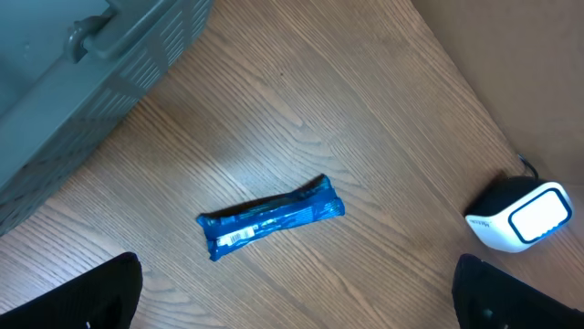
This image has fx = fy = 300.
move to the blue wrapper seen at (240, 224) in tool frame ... left 6.8 cm; down 16.1 cm; forward 23.5 cm
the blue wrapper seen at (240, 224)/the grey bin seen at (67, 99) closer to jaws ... the grey bin
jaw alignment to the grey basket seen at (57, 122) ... left 12.9 cm; up 2.3 cm
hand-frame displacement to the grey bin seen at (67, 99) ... left 12.4 cm; up 3.4 cm; forward 9.0 cm
